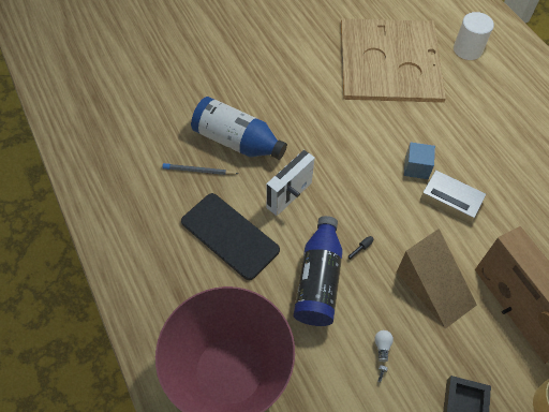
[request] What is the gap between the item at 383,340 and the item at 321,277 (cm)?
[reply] 6.3 centimetres
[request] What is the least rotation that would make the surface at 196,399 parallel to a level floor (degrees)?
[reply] 59°
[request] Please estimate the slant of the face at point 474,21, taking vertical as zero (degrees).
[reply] 90°
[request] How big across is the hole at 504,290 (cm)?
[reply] 2.6 centimetres
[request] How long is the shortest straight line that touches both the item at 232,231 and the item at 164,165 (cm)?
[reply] 3.9 centimetres
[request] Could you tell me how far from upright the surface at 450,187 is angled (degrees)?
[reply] 90°
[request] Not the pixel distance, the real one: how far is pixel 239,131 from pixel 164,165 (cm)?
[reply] 13.9 centimetres
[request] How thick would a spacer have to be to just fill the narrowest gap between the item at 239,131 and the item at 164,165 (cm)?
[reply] 3.2 centimetres
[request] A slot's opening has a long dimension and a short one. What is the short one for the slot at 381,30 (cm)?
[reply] 1.5 centimetres
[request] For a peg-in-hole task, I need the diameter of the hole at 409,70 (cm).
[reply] 4.4 centimetres
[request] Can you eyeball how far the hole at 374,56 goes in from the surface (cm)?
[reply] 0.5 centimetres
